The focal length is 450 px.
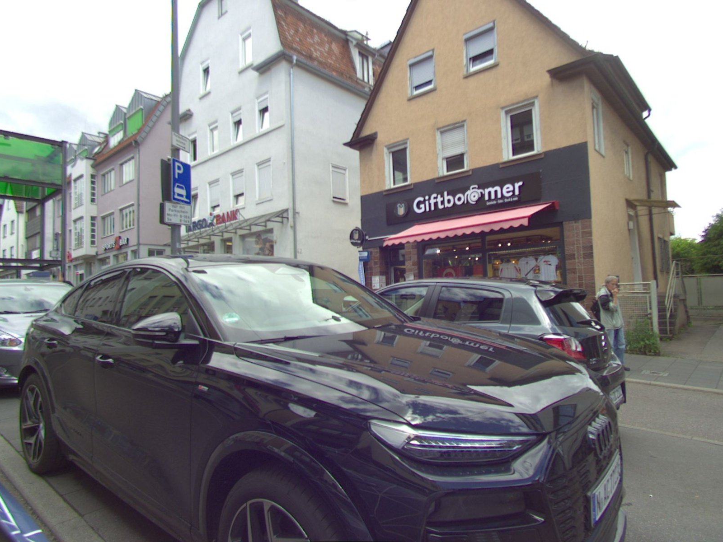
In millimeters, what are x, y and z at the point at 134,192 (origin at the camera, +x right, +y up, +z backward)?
(-14383, 4799, -28207)

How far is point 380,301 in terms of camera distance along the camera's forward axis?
3.27 meters

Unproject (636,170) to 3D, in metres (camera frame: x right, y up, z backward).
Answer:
(9.31, 3.31, -15.45)

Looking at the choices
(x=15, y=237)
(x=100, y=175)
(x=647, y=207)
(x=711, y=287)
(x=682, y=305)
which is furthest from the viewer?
(x=15, y=237)

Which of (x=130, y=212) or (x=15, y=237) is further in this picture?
(x=15, y=237)

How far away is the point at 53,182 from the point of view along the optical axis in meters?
13.1

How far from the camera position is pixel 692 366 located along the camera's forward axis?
8564 millimetres

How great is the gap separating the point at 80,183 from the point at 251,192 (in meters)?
21.2

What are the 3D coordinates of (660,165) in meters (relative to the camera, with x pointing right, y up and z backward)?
(12.67, 4.38, -19.37)

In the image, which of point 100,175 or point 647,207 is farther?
point 100,175

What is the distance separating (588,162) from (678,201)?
15.4 feet

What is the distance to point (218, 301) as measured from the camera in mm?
4469

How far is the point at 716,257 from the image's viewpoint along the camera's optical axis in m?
21.5

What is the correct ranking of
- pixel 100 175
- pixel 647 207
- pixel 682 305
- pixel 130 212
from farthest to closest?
pixel 100 175 > pixel 130 212 > pixel 647 207 > pixel 682 305

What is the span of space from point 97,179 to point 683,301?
3538 centimetres

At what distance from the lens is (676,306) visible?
12592mm

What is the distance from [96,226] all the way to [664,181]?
3486 centimetres

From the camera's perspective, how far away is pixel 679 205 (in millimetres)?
14069

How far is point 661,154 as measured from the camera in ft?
59.4

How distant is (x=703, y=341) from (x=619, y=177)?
15.9 ft

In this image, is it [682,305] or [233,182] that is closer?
[682,305]

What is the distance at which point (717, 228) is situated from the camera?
73.5 feet

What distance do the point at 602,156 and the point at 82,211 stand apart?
33.6 metres
